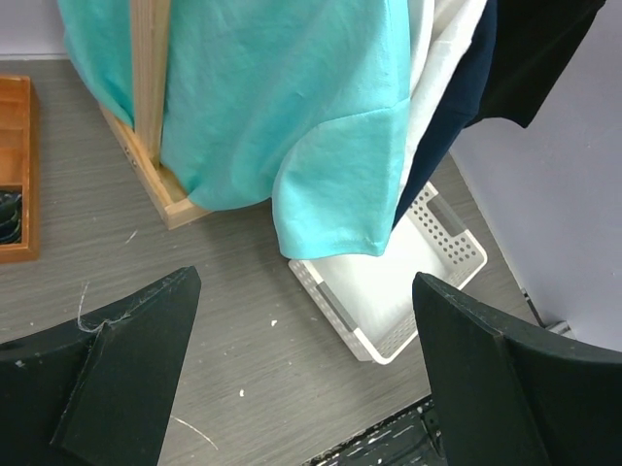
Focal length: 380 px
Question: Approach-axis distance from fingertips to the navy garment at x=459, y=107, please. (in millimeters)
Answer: 203

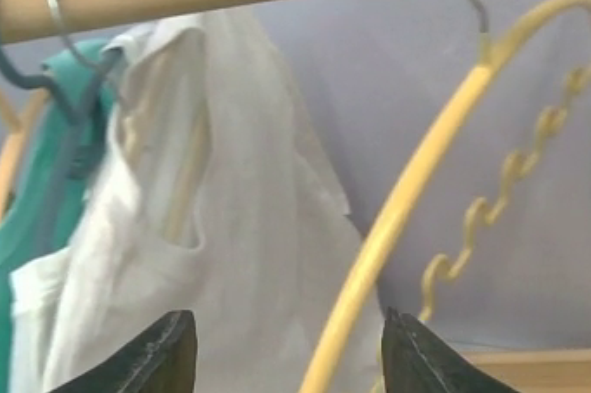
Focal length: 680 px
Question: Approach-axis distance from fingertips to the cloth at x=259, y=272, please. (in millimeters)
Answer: 227

